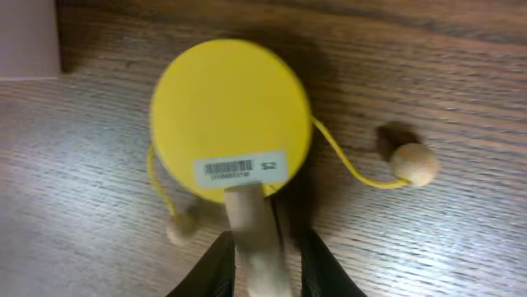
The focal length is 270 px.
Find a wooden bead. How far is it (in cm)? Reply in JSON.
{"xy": [414, 163], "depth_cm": 7.8}
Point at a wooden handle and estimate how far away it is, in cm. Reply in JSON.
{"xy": [249, 210], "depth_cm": 8.3}
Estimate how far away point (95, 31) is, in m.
0.097
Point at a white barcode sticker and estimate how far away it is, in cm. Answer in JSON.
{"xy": [222, 172], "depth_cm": 8.2}
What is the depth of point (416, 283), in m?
0.094
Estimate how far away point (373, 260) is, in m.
0.095
